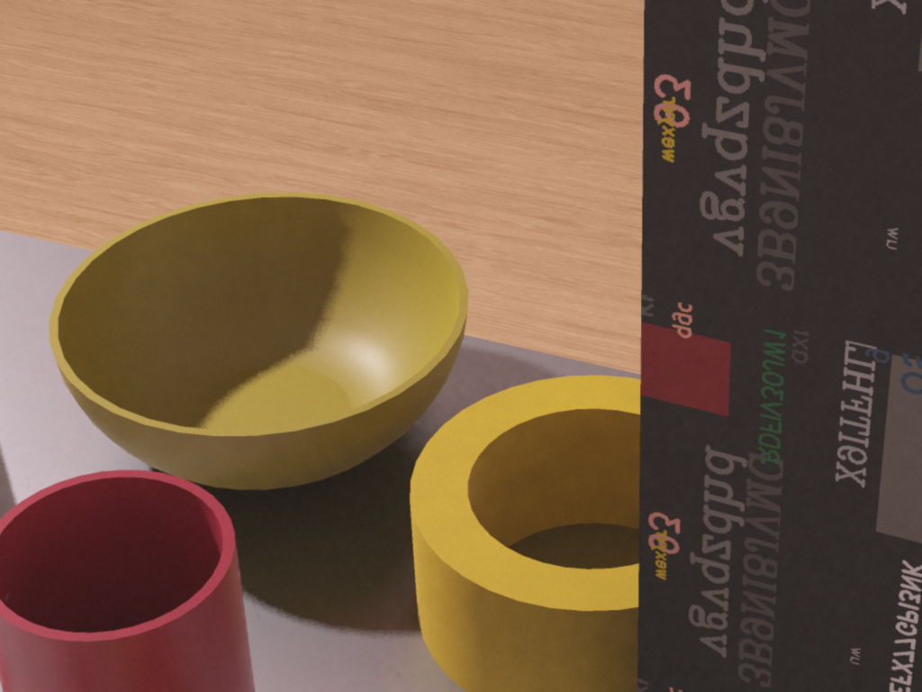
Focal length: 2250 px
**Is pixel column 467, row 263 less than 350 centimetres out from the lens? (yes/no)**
yes

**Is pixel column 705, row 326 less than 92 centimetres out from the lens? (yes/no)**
yes

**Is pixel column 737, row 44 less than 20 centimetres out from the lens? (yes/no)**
no

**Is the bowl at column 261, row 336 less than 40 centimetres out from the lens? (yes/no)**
no

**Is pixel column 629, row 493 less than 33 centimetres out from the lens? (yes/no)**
no

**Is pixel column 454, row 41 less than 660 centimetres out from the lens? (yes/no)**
yes

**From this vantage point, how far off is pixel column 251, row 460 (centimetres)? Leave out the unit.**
71.4

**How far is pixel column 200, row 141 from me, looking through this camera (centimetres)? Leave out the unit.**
274.5

